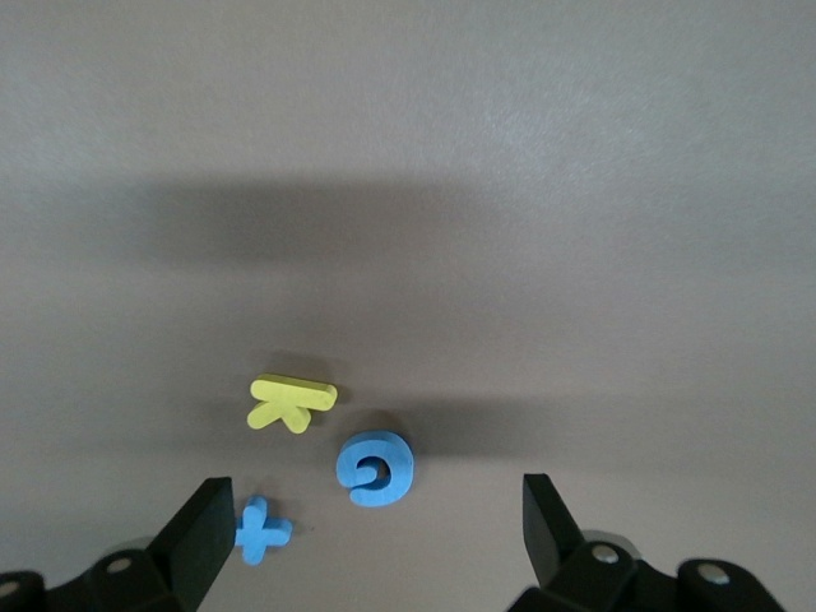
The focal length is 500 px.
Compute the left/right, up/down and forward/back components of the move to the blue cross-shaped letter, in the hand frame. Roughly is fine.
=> The fingertips need to go 54mm to the left, 43mm down and 45mm forward.
